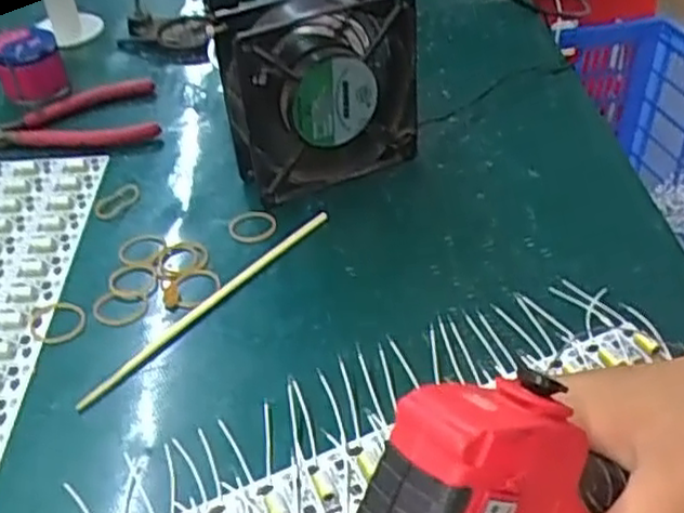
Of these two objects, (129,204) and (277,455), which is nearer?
(277,455)

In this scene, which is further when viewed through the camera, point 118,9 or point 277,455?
point 118,9

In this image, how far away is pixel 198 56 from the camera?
27.00 inches

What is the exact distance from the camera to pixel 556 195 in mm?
496

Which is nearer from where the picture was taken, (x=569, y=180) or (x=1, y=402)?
(x=1, y=402)

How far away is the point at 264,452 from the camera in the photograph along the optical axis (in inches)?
14.16

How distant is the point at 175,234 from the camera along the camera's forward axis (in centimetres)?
49.7

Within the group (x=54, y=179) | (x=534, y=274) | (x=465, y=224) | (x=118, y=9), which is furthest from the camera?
(x=118, y=9)

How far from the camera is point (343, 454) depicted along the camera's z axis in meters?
0.358

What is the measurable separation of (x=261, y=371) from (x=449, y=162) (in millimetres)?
217

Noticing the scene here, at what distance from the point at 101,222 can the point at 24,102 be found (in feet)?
0.646

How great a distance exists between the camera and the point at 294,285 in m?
0.447

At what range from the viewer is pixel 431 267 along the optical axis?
0.458m

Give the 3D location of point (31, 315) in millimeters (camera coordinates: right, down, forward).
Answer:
(-176, 34, 443)

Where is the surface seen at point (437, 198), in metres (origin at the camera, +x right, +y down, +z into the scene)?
(0.062, -0.038, 0.505)

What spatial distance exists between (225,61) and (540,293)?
233 millimetres

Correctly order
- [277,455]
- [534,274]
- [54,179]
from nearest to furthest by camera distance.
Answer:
[277,455] < [534,274] < [54,179]

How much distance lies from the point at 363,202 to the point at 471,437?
347mm

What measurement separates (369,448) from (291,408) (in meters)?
0.043

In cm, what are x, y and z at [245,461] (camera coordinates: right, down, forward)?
(-4.4, 9.4, 35.7)

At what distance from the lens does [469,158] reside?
53.4 cm

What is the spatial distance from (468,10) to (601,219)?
0.325 m

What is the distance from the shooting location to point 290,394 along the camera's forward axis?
1.244 feet
